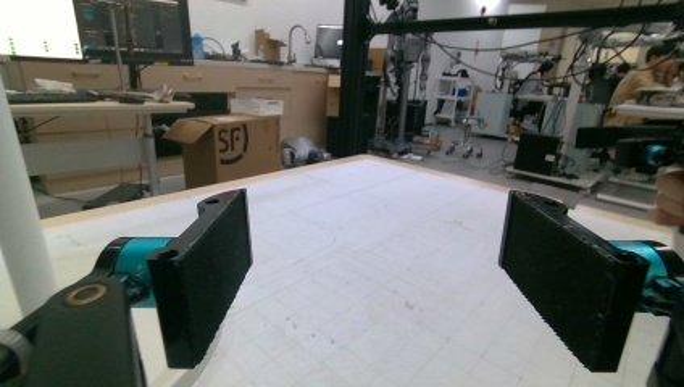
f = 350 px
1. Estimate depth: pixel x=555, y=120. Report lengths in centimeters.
Looks like 323.8cm.
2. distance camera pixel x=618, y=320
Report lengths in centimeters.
6.5cm.
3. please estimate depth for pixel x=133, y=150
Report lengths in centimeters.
Roughly 185.4cm from the viewpoint.
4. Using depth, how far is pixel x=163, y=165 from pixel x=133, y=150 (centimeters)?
Just about 73.6cm.
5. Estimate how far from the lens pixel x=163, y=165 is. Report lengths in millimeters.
Pixel x=163, y=165 sits about 2563mm away.
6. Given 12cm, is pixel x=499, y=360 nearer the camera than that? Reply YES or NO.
NO
